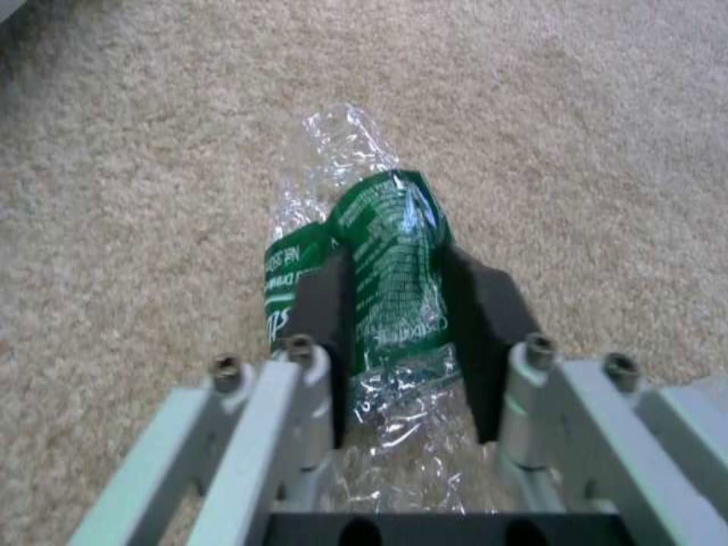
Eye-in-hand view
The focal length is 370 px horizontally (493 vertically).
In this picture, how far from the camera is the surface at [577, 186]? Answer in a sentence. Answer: The range from the camera to the surface at [577, 186] is 0.209 meters.
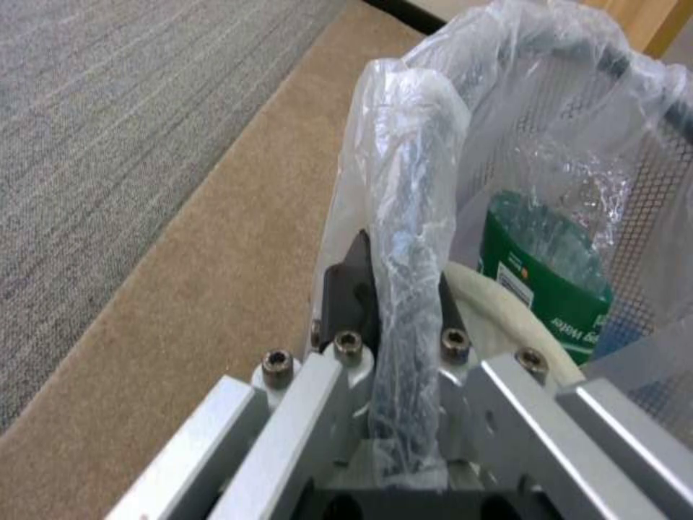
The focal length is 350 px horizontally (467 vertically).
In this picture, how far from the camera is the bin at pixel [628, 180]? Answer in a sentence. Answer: The range from the camera to the bin at pixel [628, 180] is 0.173 meters.
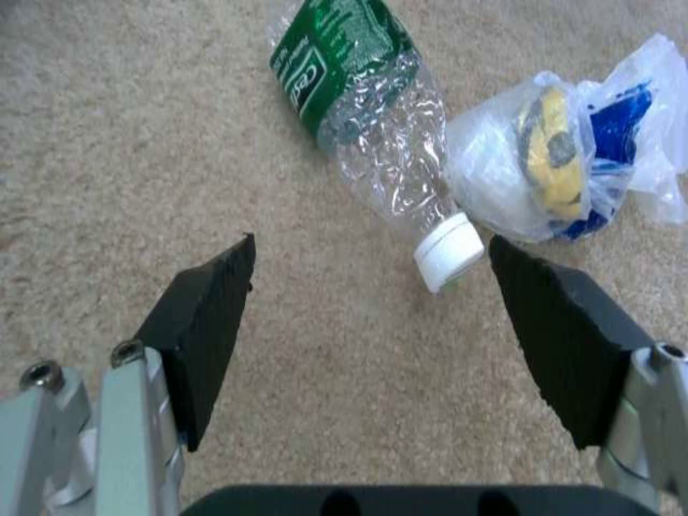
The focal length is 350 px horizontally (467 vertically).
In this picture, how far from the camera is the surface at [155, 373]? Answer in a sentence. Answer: The range from the camera to the surface at [155, 373] is 0.074 meters.
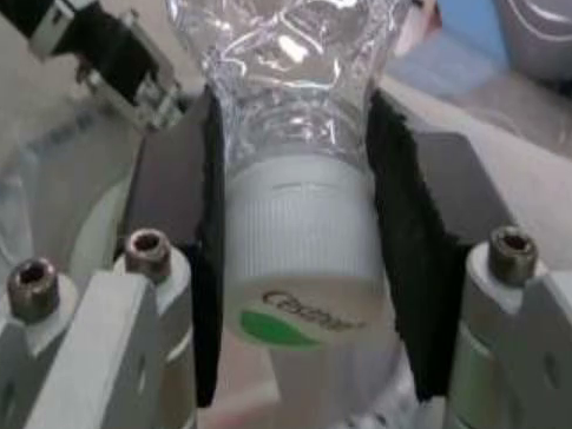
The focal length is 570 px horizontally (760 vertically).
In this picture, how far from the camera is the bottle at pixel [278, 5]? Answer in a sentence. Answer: The range from the camera to the bottle at pixel [278, 5] is 0.122 meters.
